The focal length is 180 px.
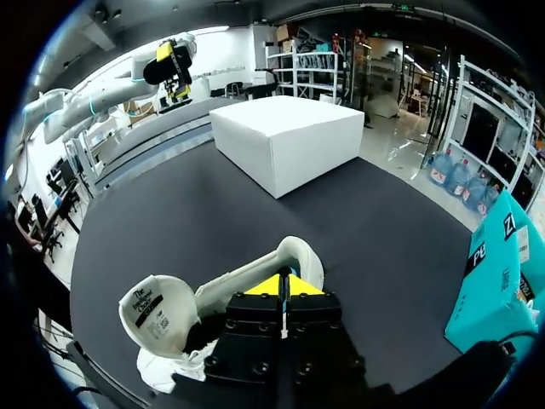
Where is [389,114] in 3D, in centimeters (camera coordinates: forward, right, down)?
(368.7, 278.3, -253.6)

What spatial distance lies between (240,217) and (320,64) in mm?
3483

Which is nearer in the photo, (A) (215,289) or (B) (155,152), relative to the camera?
(A) (215,289)

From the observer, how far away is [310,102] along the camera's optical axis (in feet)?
1.582

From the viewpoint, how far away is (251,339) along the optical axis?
0.194ft

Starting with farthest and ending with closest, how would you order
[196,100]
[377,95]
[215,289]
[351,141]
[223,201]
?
[377,95] > [196,100] > [351,141] > [223,201] > [215,289]

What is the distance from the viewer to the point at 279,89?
4.122m

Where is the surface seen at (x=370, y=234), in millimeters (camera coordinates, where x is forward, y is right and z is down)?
(297, 155, 45)

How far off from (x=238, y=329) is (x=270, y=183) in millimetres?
312

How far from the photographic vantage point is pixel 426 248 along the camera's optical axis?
25.9 centimetres

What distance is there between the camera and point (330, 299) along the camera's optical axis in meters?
0.079

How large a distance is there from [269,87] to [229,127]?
10.544 feet

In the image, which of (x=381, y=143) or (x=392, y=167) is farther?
(x=381, y=143)

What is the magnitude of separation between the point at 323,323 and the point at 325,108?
47.7 cm

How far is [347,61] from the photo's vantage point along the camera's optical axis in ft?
6.930

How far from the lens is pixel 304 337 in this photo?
0.060 metres

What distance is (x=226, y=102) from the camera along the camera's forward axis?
138.2 centimetres

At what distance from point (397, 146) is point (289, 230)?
9.527 ft

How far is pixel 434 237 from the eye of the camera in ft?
0.896

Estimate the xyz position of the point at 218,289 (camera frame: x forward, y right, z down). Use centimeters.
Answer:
(14.2, -6.0, 7.2)

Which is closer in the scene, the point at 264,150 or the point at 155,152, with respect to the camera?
the point at 264,150

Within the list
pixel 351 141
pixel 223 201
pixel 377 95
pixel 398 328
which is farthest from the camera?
pixel 377 95

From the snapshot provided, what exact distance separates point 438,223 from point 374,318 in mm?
276
